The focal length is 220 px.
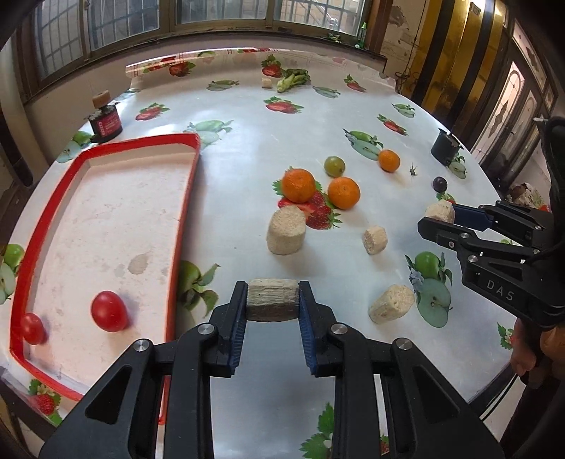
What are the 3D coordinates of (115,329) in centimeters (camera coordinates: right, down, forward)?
(-11.7, 7.4, 12.1)

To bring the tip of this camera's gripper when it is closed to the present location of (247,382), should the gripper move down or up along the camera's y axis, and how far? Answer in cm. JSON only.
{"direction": "down", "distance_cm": 7.4}

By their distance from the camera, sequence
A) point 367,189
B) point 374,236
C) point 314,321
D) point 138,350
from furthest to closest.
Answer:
point 367,189, point 374,236, point 314,321, point 138,350

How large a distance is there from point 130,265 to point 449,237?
26.7cm

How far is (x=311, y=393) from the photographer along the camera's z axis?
12.7 centimetres

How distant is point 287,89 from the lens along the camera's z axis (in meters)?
0.439

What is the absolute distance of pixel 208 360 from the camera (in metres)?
0.065

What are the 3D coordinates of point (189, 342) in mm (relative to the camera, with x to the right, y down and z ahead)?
(-30, 41, 68)

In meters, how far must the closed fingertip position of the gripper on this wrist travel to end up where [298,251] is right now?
0.072

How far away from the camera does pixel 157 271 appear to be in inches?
6.64

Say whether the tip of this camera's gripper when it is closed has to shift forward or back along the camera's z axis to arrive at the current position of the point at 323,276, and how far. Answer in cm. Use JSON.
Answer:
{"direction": "forward", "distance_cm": 5.3}

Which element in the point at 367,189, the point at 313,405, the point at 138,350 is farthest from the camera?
the point at 367,189

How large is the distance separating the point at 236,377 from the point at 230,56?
0.676 m

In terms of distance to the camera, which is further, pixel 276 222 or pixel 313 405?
pixel 276 222

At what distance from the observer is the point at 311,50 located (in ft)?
3.112

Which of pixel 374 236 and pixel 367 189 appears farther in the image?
pixel 367 189

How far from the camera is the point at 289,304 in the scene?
10.5cm

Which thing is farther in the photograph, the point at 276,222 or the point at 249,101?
the point at 249,101

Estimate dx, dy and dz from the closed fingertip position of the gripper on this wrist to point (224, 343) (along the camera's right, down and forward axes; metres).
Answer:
(-0.017, 0.007, -0.059)

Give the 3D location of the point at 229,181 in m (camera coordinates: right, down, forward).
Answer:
(-0.047, -0.057, 0.239)

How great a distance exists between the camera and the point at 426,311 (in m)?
0.169

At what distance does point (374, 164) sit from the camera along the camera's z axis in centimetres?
29.2

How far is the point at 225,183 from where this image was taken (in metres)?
0.236

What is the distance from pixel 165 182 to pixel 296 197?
0.151 meters

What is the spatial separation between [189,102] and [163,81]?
210 mm

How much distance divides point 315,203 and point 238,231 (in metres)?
0.090
